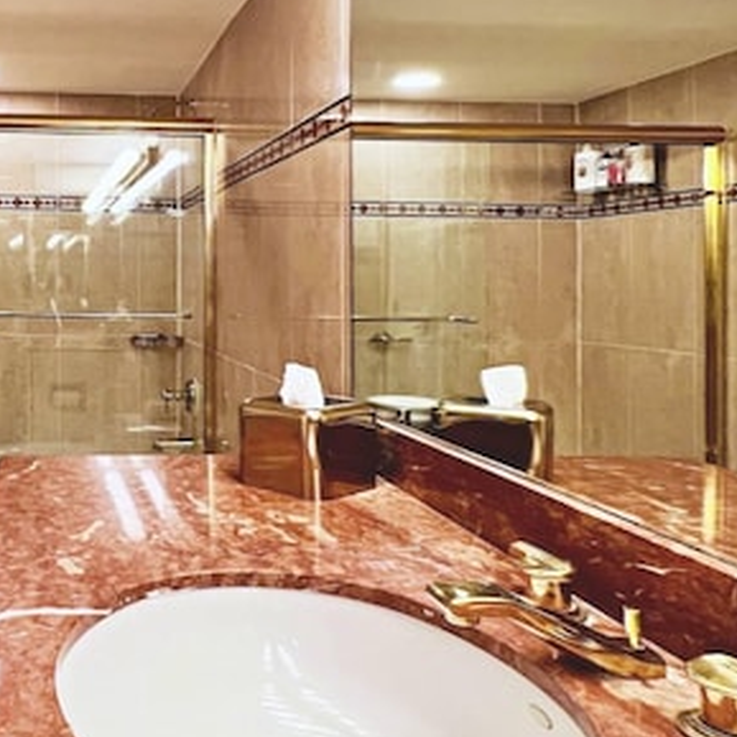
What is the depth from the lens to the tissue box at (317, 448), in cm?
158.1
